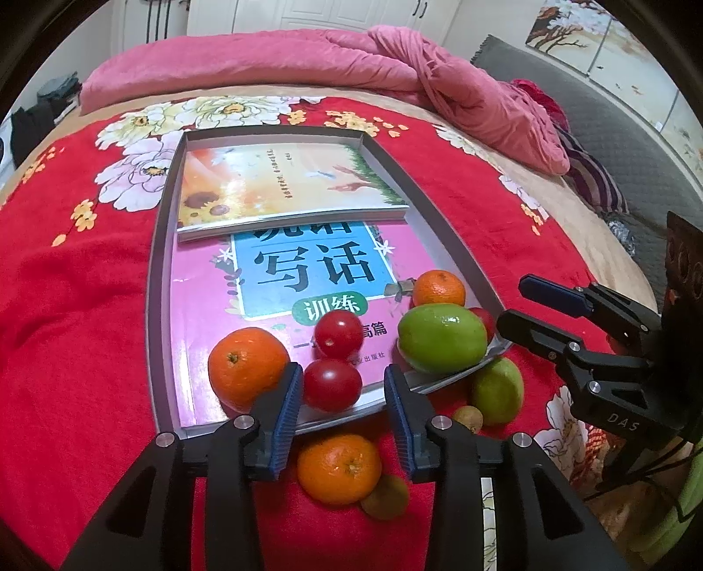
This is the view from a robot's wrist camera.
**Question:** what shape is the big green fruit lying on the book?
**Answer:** a smooth oval

**Question:** depth from camera for the spot at pixel x=319, y=122
Use mm. Number only.
**Answer:** 325

**Question:** From the camera, how far is the spot at pixel x=390, y=458? Use mm. Number only.
**Answer:** 135

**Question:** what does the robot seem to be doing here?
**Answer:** sorting or picking up fruit

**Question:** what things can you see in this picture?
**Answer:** there are some books, a tray, round fruits in orange, red and green, a pink blanket, a floral red cloth and two black grippers.

**Question:** Compute the depth of the spot at pixel x=520, y=227 in camera coordinates. Use mm. Number only.
**Answer:** 304

**Question:** depth check: the tray near x=154, y=308 vs the spot at pixel x=181, y=120, which is farther
**Answer:** spot at pixel x=181, y=120

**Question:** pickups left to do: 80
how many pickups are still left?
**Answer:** there are 80 pickups left to do.

